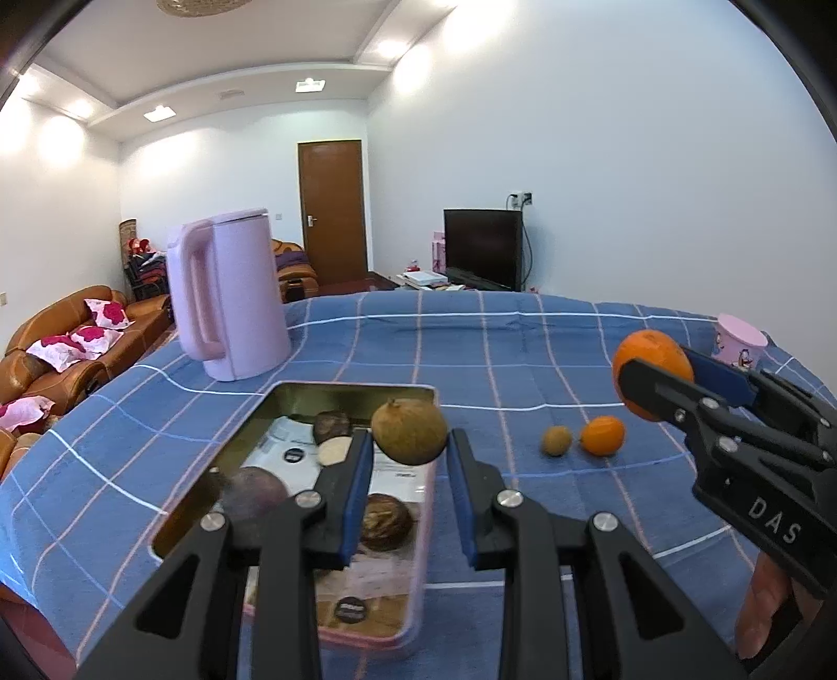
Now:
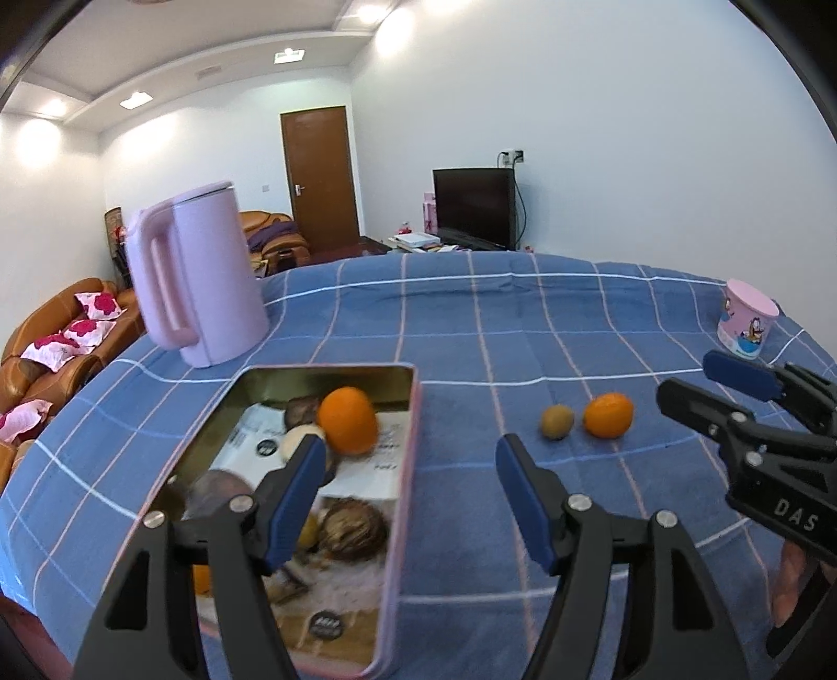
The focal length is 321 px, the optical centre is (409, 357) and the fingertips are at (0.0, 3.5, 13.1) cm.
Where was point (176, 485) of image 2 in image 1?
[217, 475]
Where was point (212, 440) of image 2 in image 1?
[242, 445]
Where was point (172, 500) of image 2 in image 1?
[206, 493]
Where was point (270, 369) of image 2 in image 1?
[300, 384]
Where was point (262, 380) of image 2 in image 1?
[291, 394]
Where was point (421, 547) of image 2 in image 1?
[441, 542]
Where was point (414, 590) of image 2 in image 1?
[436, 579]
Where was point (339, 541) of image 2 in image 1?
[374, 530]
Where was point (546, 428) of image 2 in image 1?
[547, 446]
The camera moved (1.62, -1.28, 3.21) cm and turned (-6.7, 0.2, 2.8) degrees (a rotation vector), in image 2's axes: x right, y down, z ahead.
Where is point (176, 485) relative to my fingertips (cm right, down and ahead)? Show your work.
In image 1: (217, 475)
Lens distortion: too large to triangulate
Estimated depth ≈ 13.0 cm
Right of the camera ≈ -12.7 cm
Down from the camera ≈ 6.9 cm
From the fingertips = (right, down, depth) - fingertips = (-12.7, 6.9, 13.0) - (0.0, 3.5, 13.1) = (-12.7, 3.4, -0.1) cm
Would closing now pinch that exact spot? no
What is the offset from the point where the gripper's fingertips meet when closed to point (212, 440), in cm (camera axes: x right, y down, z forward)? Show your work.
In image 1: (242, 445)
Lens distortion: too large to triangulate
Estimated depth ≈ 19.7 cm
Right of the camera ≈ -14.4 cm
Down from the camera ≈ 6.0 cm
From the fingertips = (right, down, depth) - fingertips = (-14.4, 6.0, 19.7) - (0.0, 3.5, 13.1) = (-14.4, 2.5, 6.6) cm
Would closing now pinch that exact spot? no
